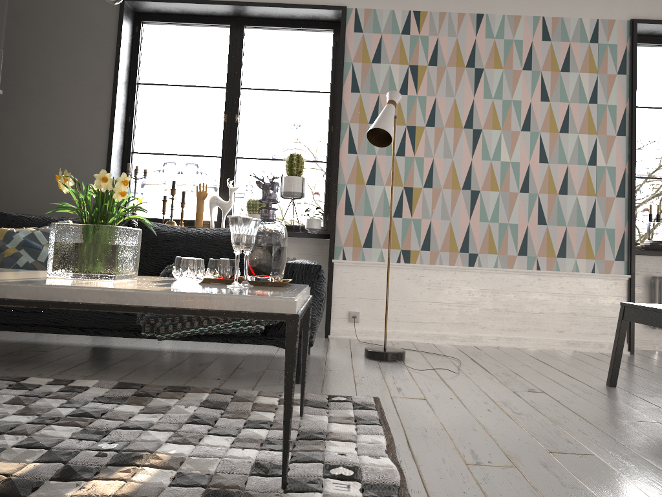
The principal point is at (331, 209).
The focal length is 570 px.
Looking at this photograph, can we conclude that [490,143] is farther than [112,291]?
Yes

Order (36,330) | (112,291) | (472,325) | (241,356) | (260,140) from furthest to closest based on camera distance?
(260,140)
(472,325)
(241,356)
(36,330)
(112,291)

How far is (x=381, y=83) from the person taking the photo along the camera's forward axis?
15.0 ft

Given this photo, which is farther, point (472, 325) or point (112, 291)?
point (472, 325)

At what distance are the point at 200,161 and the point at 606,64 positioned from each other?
33069 mm

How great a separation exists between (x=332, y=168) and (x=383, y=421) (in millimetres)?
2803

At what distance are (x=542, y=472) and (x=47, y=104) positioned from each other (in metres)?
4.39

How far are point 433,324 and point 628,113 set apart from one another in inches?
89.2

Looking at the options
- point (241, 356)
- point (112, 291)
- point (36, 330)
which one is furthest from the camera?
point (241, 356)

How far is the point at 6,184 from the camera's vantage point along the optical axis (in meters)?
4.54

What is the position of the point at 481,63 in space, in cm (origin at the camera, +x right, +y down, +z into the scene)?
(120, -117, 456)

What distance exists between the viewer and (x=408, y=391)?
2.74 metres

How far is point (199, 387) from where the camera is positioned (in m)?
2.50

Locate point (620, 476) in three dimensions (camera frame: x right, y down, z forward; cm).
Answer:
(88, 81, 174)

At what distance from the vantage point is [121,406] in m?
2.17

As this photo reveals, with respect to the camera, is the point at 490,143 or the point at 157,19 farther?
the point at 157,19

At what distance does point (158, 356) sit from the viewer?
328 centimetres

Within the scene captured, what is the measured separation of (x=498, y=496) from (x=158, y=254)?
7.70 feet

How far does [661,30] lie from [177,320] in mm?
4404

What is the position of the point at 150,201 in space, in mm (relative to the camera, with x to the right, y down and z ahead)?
(-11286, -486, 35726)

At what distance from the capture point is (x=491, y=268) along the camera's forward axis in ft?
14.4

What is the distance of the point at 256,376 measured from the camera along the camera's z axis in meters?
2.88

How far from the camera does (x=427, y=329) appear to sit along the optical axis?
4.39 m
